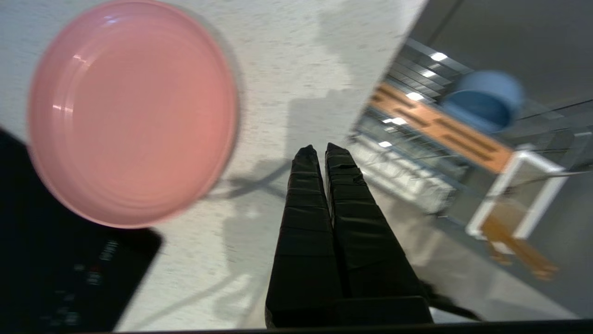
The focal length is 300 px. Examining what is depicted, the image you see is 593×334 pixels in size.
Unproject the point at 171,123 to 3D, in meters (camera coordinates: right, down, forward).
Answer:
(-0.115, -0.042, 0.277)

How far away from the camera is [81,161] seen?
286 millimetres

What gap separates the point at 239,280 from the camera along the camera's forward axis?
278 millimetres

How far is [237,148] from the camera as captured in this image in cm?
27.5

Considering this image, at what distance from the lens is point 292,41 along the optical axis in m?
0.26

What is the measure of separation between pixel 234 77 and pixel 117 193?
154 millimetres

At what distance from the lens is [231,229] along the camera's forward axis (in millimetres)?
278

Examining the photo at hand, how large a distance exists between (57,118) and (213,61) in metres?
0.17

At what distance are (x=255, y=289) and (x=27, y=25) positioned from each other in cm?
34.9

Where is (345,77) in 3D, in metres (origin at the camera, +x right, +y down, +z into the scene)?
(0.040, -0.075, 0.247)

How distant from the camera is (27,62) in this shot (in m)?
0.31

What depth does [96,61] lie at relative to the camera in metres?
0.28

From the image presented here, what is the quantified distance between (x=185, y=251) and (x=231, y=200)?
6.8 centimetres

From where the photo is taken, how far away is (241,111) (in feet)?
0.89

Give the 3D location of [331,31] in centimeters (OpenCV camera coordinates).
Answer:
(2.9, -11.4, 25.1)

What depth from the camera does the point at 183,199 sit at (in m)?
0.26

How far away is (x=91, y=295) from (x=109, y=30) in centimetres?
25.5

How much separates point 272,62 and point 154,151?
136mm
